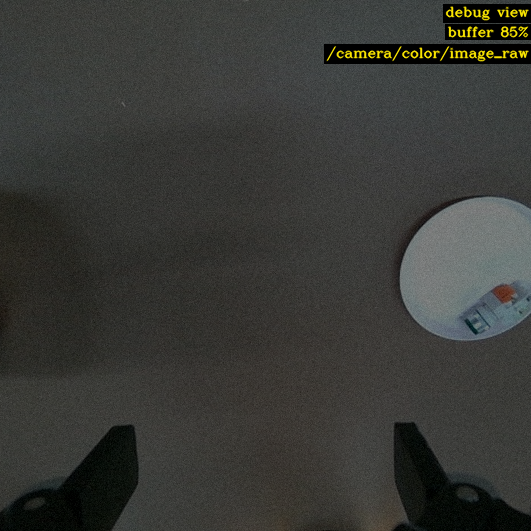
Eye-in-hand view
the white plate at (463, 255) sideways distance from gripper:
right by 21.9 centimetres
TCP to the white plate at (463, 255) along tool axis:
37.1 centimetres
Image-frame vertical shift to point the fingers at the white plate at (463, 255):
up
